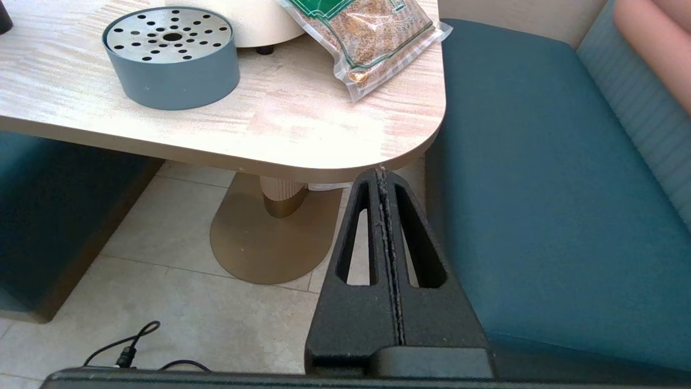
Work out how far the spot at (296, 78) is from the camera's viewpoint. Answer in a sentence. I'd say 39.3 cm.
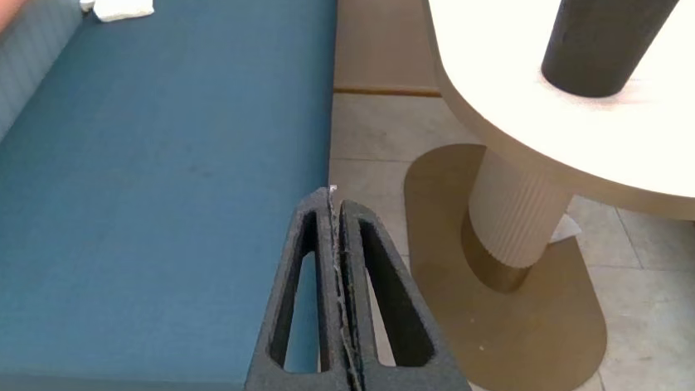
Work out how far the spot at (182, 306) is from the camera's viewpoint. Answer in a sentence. I'd say 60.6 cm.
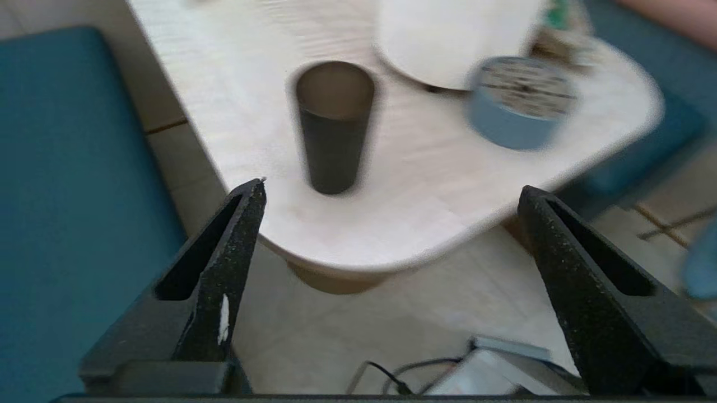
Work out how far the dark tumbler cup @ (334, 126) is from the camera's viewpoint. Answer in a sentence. I'd say 30.3 cm.
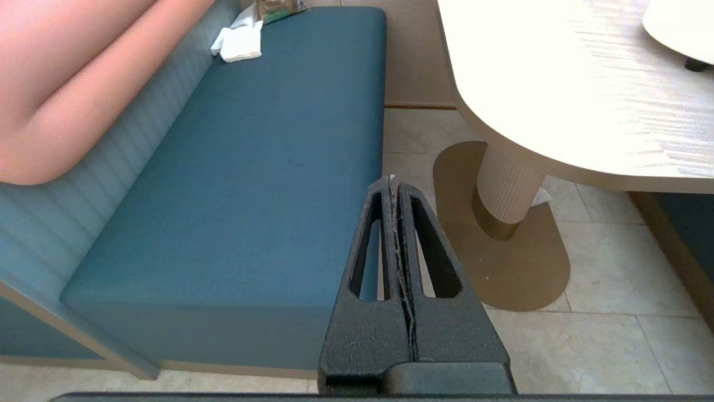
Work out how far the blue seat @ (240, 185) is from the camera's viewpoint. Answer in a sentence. I'd say 74.3 cm.
